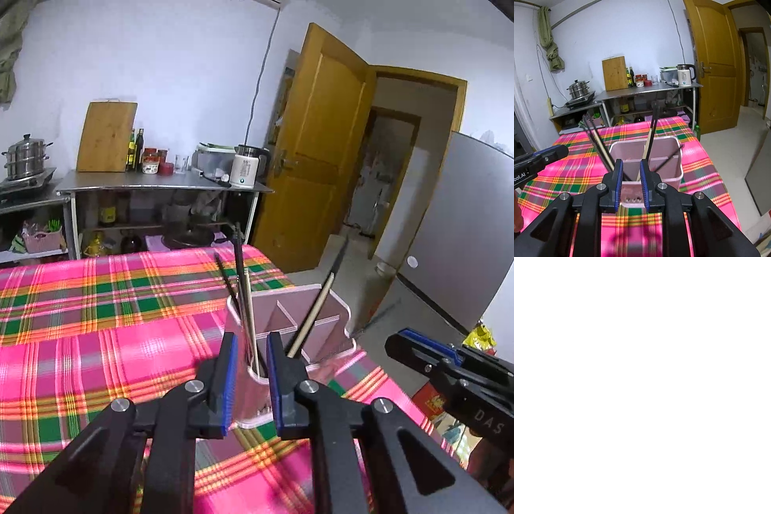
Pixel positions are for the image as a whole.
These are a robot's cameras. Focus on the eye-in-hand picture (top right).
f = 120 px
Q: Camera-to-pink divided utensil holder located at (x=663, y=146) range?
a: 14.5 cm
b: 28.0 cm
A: b
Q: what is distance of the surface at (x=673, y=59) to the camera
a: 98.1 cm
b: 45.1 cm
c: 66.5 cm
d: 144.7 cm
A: d
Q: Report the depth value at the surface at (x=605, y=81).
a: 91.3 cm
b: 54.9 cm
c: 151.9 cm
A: c
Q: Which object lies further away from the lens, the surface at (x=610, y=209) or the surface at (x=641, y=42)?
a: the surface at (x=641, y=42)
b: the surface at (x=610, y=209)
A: a
